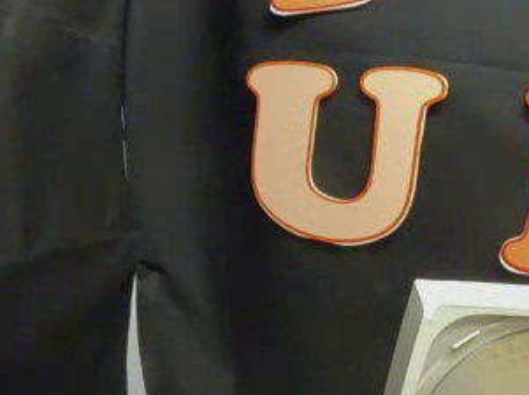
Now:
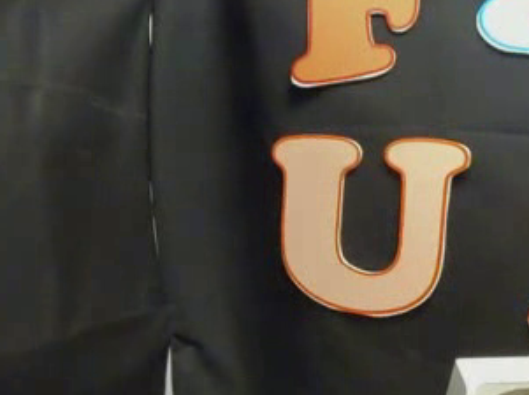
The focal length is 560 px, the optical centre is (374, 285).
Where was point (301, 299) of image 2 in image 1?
[269, 225]
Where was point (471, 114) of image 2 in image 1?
[452, 47]
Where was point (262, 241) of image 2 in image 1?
[233, 166]
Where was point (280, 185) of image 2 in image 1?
[253, 110]
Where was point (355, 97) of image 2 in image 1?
[334, 26]
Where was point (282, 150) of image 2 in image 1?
[256, 75]
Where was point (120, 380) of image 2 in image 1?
[82, 306]
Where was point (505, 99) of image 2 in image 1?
[487, 33]
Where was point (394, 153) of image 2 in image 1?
[370, 81]
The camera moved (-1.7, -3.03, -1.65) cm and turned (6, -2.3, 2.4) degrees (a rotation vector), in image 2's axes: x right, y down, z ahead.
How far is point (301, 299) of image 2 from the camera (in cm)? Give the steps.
Match in image 1: (269, 225)
Lens distortion: too large to triangulate
Estimated depth ≈ 96.0 cm
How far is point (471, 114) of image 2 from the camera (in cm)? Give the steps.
Match in image 1: (452, 47)
Lens distortion: too large to triangulate
Estimated depth ≈ 80.3 cm
